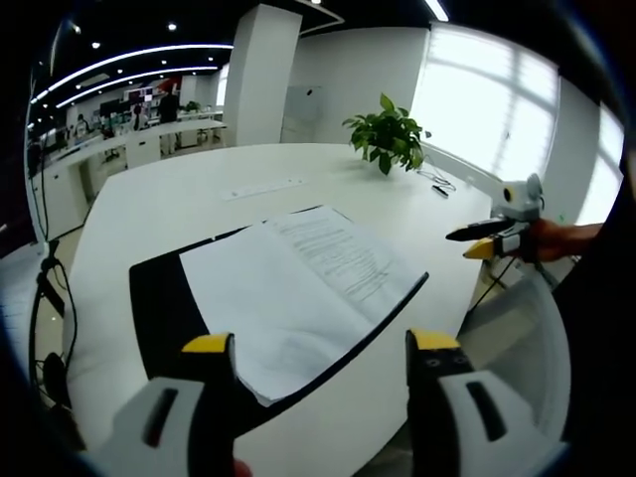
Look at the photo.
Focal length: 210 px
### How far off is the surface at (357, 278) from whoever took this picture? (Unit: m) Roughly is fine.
Looks like 0.34m.

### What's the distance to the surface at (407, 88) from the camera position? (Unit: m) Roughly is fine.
Depth: 1.93m.

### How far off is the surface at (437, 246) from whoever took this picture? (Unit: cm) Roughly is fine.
Looks like 49cm.

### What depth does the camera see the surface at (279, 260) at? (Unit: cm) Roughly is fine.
Roughly 35cm from the viewpoint.

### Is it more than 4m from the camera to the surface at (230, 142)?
No

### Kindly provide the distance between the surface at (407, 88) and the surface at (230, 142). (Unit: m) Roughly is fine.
Straight line: 2.51m.

